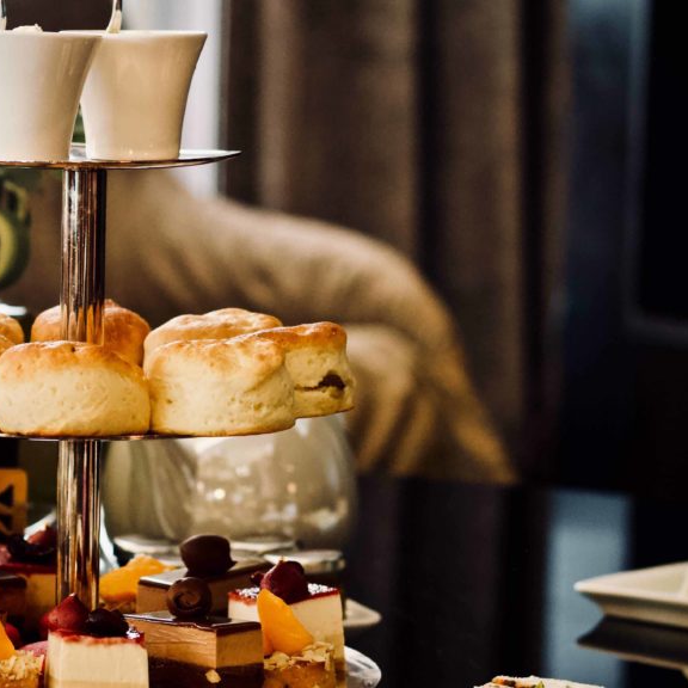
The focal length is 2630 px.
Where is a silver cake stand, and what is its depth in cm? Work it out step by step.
Position in the image: (88, 332)
Endpoints: (81, 148), (85, 603)
Size in pixels = sqrt((85 - 81)**2 + (603 - 148)**2) = 455 px
Real size ~ 20.7 cm
Distance = focal length * real size / size in pixels = 2630 * 20.7 / 455 = 119.7 cm
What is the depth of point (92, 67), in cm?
116.9
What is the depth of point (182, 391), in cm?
114.9
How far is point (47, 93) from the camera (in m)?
1.13
